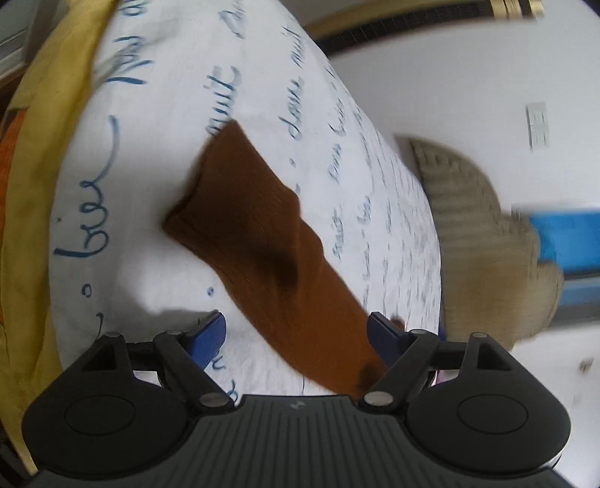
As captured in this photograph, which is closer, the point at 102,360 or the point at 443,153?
the point at 102,360

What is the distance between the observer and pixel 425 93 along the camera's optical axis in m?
0.81

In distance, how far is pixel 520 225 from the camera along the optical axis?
94.4 centimetres

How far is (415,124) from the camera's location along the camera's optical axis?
89.7cm

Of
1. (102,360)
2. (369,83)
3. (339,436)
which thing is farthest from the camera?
(369,83)

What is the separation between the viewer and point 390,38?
0.57 meters

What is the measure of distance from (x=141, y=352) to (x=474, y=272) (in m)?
1.45

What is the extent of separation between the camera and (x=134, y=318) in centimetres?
9.6

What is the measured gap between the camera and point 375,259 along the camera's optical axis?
12.08 inches

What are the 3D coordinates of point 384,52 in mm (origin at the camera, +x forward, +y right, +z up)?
(757, 300, 677)

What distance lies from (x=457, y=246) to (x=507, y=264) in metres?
0.30

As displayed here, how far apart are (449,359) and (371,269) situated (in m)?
0.22

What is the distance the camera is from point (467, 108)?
0.78 m

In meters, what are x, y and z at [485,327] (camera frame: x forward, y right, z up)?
(1.410, 1.176, -0.503)

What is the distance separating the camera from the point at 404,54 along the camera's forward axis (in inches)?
29.01

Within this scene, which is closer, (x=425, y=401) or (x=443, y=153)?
(x=425, y=401)

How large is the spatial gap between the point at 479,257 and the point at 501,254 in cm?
11.5

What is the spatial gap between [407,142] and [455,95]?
0.27m

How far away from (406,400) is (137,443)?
0.06 meters

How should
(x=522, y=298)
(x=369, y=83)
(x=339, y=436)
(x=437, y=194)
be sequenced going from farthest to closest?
(x=522, y=298)
(x=437, y=194)
(x=369, y=83)
(x=339, y=436)

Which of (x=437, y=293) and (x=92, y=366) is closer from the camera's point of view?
(x=92, y=366)

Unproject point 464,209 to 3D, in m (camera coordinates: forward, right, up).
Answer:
(0.997, 0.688, 0.159)

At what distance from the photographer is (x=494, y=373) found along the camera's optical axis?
0.06 meters
